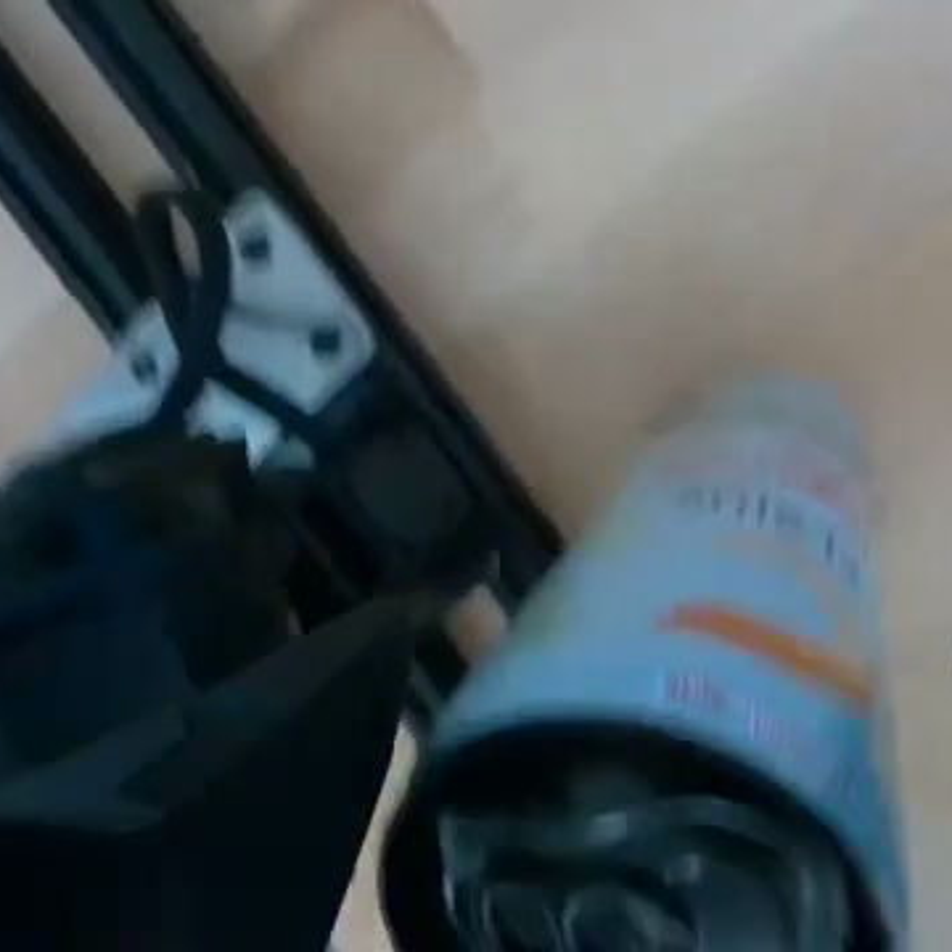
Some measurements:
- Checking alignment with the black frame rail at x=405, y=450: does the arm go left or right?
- left
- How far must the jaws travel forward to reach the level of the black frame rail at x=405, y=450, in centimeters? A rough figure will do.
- 12 cm
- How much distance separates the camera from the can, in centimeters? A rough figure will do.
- 10 cm
